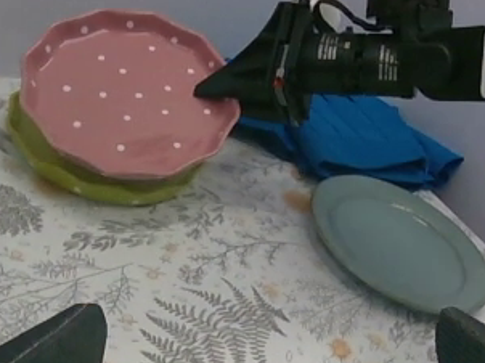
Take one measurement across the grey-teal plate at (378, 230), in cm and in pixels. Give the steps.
Actual size ≈ 21.5 cm
Edges: (317, 189), (484, 304)
Apparent size = √((484 - 317)² + (304 - 189)²) = 203 px
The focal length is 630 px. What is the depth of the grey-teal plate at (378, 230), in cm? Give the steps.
Distance from the camera = focal length × actual size / apparent size = 630 × 21.5 / 203 = 66.7 cm
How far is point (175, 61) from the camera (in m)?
0.607
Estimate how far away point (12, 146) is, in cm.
57.9
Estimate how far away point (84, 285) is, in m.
0.487
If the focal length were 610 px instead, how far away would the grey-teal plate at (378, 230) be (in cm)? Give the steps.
Distance from the camera = focal length × actual size / apparent size = 610 × 21.5 / 203 = 64.6 cm
